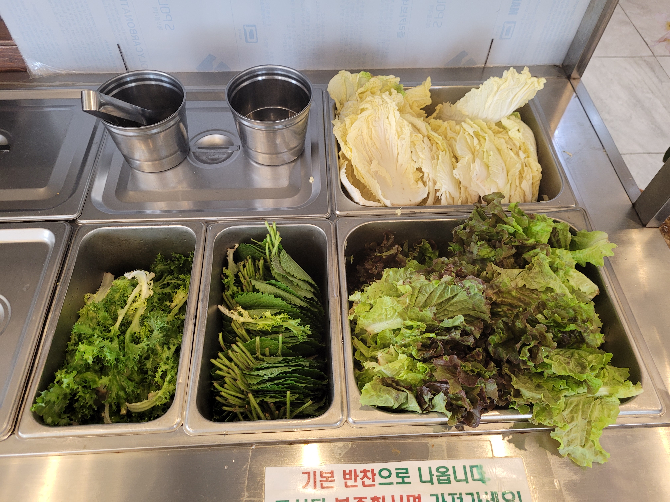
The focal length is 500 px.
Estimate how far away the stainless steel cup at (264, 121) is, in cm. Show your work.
Endpoints: (269, 64), (269, 165)
Actual size ≈ 14.1 cm
Apparent size = 165 - 64 = 101 px
Distance = focal length × actual size / apparent size = 500 × 14.1 / 101 = 69.8 cm
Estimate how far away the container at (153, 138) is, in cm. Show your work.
Endpoints: (146, 70), (146, 172)
Actual size ≈ 14.2 cm
Apparent size = 172 - 70 = 102 px
Distance = focal length × actual size / apparent size = 500 × 14.2 / 102 = 69.6 cm
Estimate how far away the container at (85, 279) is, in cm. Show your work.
Endpoints: (111, 224), (111, 434)
Actual size ≈ 26.2 cm
Apparent size = 434 - 224 = 210 px
Distance = focal length × actual size / apparent size = 500 × 26.2 / 210 = 62.4 cm
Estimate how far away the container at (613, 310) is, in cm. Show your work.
Endpoints: (338, 316), (669, 316)
Actual size ≈ 42.1 cm
Apparent size = 669 - 338 = 331 px
Distance = focal length × actual size / apparent size = 500 × 42.1 / 331 = 63.6 cm
